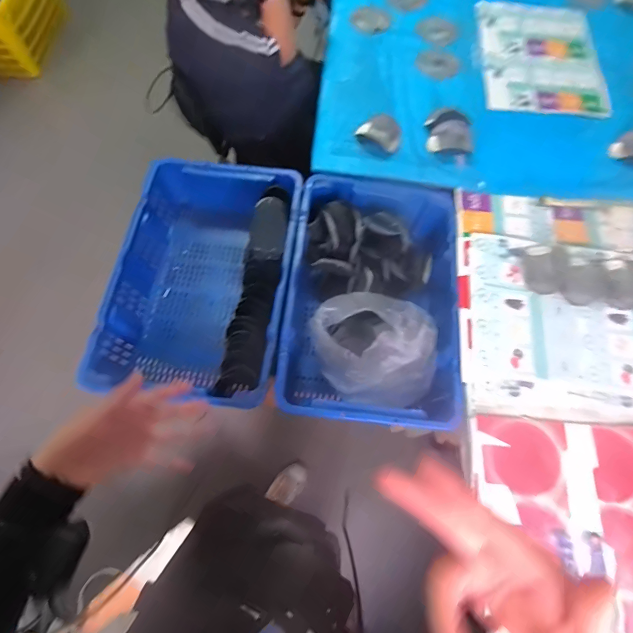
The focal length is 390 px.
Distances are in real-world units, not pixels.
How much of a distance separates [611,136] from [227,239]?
1.276m

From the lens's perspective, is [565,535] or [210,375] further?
[210,375]

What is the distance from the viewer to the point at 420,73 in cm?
129.6

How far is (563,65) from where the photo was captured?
4.418 ft

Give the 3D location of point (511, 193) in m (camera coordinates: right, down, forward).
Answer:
(0.587, -0.369, 1.151)

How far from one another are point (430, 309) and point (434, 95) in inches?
28.26

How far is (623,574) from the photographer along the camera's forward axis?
783 millimetres

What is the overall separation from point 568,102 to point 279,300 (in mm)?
1176

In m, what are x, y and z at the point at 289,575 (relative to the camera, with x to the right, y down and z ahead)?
(-0.037, 0.365, 0.553)

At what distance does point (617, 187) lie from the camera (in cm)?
118.1

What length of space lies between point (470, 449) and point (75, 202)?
1.359 m

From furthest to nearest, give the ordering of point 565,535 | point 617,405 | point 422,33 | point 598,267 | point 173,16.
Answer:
point 422,33
point 173,16
point 598,267
point 617,405
point 565,535

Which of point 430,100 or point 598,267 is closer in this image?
point 598,267

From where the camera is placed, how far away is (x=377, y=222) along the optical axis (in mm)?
1087

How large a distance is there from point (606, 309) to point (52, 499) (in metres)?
1.190

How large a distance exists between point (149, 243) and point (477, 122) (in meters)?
1.081

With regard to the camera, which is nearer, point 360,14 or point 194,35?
point 194,35

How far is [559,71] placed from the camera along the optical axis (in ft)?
4.330

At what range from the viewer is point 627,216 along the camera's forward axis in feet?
3.570

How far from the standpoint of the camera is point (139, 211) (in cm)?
107.1

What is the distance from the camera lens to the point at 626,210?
1090 millimetres

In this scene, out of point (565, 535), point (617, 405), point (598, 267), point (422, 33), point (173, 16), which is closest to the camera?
point (565, 535)

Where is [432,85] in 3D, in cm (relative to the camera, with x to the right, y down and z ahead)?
(38.4, -76.5, 126.8)
